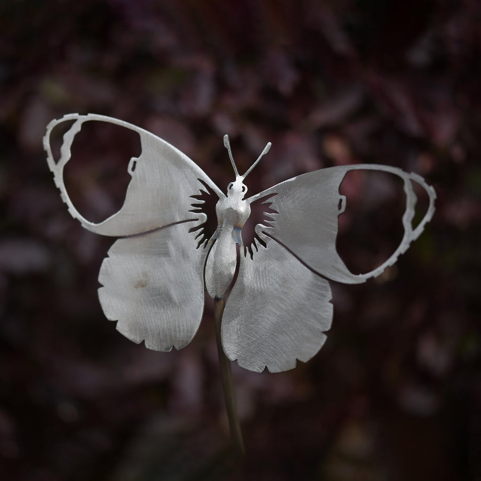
the butterfly wing at pixel x=149, y=240 distance from the butterfly sculpture at pixel x=199, y=263 (millimeters): 18
est. length of the butterfly wing at pixel x=149, y=240 (millimeters): 72
the thin support rod depth from viewpoint (millimeters): 225
